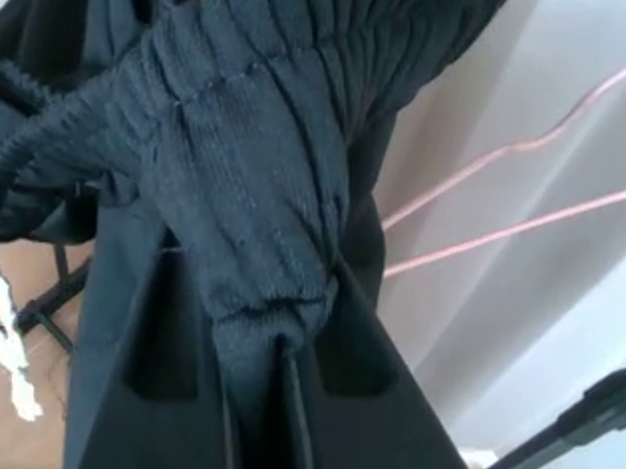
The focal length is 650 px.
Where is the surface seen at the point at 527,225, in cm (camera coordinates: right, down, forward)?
(25.2, -1.1, 84.1)

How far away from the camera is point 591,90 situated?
712 millimetres

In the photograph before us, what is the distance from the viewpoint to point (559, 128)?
73.6 cm

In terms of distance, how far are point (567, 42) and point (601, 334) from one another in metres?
0.40

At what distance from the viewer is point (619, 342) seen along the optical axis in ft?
2.98

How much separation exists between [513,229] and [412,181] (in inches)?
5.54

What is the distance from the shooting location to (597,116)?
2.409 feet

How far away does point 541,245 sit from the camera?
2.877 feet

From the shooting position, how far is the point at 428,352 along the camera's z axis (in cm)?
118.4

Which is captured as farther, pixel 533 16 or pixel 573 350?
pixel 573 350

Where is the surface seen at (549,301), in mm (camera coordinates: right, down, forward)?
(292, 84, 887)

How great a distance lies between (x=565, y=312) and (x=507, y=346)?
0.14 m

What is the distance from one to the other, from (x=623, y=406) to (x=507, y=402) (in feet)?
1.96

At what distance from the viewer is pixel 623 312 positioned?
2.793ft

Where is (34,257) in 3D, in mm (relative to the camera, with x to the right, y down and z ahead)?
(-628, 53, 1378)

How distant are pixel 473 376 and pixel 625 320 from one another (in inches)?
10.69

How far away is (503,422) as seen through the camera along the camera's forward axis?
112.9 centimetres

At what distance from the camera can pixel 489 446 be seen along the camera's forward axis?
1.21 meters

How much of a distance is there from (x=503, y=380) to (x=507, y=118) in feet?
1.42
